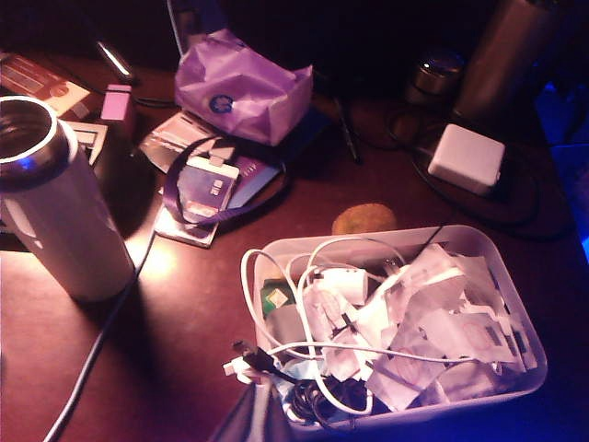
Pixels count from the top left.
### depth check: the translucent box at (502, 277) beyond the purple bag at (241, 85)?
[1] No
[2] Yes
1

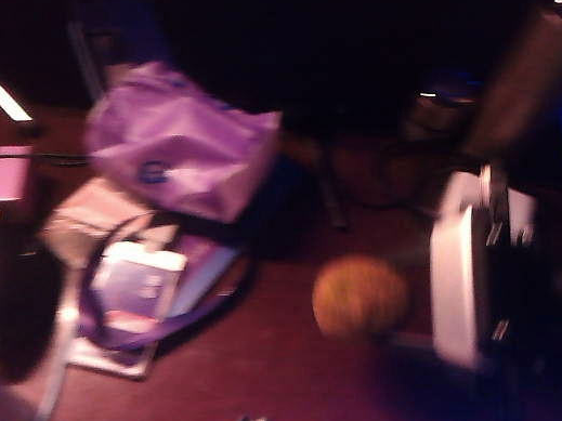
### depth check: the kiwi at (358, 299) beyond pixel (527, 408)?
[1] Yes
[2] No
2

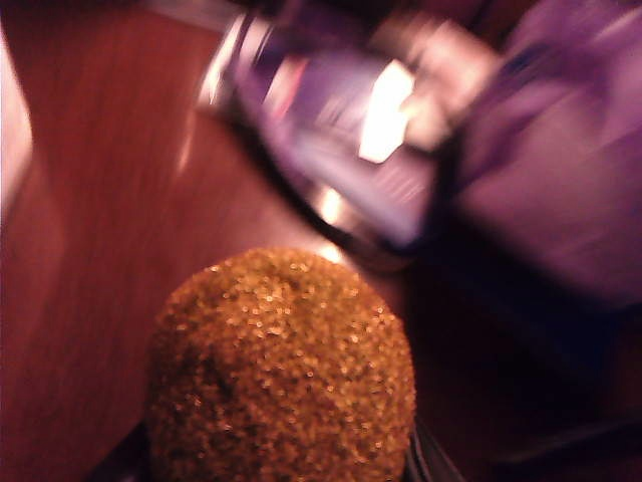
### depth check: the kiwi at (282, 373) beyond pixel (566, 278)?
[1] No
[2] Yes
1

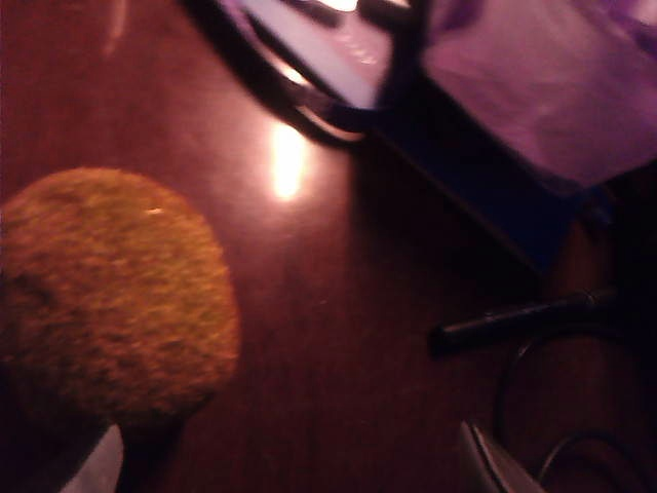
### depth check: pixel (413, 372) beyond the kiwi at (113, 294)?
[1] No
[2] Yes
2

